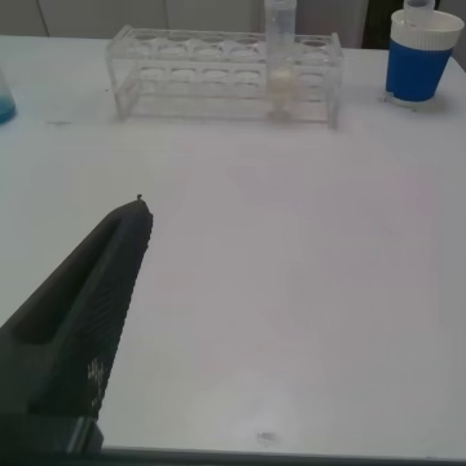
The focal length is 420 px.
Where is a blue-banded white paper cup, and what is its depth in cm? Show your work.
Position in the image: (423, 43)
Edge pixels: (390, 55), (447, 60)
Span in pixels = sqrt((447 - 390)^2 + (60 - 55)^2) = 57 px
Physical span ≈ 6.1 cm
Depth = focal length * physical span / span in pixels = 420 * 6.1 / 57 = 44.9 cm
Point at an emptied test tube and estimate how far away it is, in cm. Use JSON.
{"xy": [280, 73], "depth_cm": 43.2}
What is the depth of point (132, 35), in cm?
45.1
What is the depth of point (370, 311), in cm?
27.7
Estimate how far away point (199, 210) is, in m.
0.349
